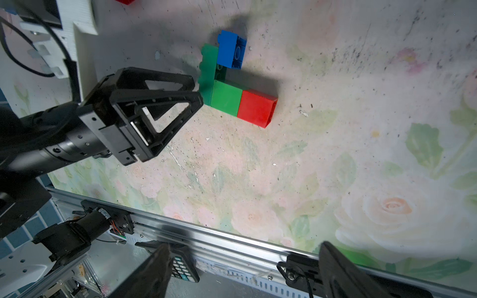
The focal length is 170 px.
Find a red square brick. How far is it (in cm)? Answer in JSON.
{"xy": [257, 102], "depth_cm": 19.6}
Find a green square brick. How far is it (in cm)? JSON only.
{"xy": [226, 93], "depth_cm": 20.6}
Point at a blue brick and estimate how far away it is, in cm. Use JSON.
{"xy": [232, 45], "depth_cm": 18.5}
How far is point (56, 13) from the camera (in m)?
0.14
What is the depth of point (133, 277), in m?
0.07
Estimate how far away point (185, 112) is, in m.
0.18
